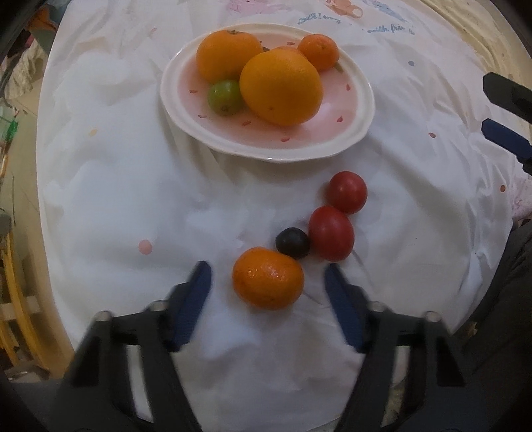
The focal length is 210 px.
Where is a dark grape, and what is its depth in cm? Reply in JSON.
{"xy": [293, 243], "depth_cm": 13.5}
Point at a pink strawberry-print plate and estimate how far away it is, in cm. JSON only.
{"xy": [361, 110], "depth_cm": 15.5}
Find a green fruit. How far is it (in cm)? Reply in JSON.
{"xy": [224, 97], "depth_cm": 14.1}
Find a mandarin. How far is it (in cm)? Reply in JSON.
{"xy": [268, 282], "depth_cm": 10.6}
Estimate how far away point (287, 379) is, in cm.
11.0
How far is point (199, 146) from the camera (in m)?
0.144
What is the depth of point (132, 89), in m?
0.144
